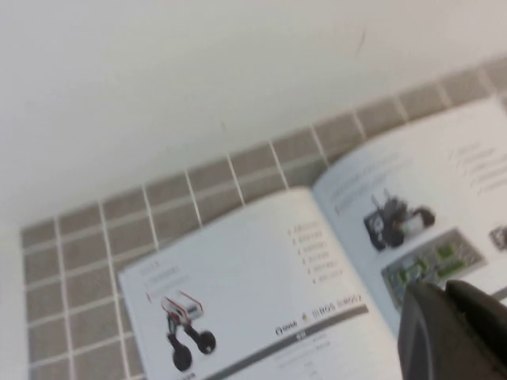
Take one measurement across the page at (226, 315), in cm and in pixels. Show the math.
Actual span ≈ 22.3 cm
Endpoints: (136, 340), (357, 281)
Span in pixels = √((357 − 136)² + (340 − 281)²) = 229 px
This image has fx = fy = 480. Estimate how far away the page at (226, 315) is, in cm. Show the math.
Depth = focal length × actual span ÷ span in pixels = 480 × 22.3 ÷ 229 = 46.7 cm
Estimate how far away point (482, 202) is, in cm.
47.5
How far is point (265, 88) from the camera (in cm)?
48.5
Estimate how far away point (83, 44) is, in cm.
37.5
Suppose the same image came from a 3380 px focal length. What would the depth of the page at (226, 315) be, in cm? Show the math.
Depth = focal length × actual span ÷ span in pixels = 3380 × 22.3 ÷ 229 = 329.1 cm
